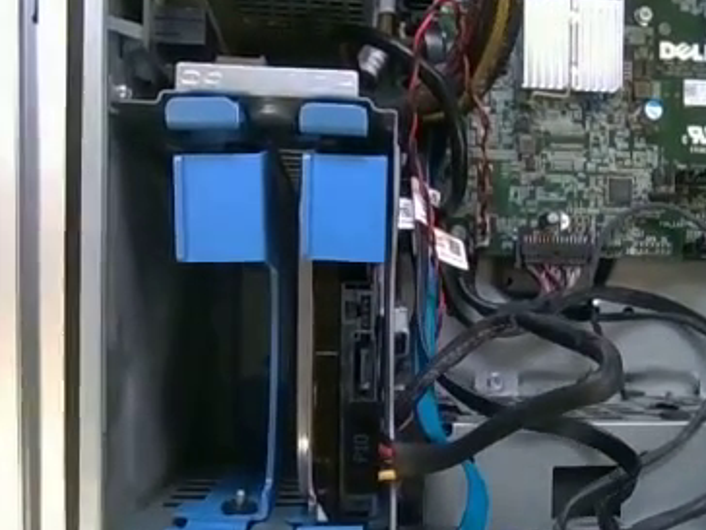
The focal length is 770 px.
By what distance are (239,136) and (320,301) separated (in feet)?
0.15

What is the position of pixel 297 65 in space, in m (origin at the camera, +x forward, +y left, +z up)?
(0.337, 0.022, 0.084)

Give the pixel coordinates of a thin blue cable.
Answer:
(429, 408)

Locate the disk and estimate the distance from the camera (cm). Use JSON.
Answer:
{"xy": [348, 367], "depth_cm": 19.7}

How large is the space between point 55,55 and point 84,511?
0.23m

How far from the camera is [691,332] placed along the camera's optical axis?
0.34 m

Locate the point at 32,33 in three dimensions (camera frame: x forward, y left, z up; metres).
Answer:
(0.346, 0.134, 0.096)

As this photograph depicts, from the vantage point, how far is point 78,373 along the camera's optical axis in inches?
7.02

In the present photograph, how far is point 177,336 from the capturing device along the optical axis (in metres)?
0.27

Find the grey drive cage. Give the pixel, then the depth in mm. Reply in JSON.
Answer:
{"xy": [136, 346], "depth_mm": 219}

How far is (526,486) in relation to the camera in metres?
0.25

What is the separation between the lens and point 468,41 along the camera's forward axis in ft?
0.91

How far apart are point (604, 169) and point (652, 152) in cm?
2.4

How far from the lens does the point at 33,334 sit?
13.18 inches

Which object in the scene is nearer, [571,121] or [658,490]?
[658,490]

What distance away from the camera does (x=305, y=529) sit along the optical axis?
0.18 metres

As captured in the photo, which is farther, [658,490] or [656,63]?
[656,63]

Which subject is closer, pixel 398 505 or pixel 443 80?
pixel 398 505

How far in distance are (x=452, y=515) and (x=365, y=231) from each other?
0.10 metres

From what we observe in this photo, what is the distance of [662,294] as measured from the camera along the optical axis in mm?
344
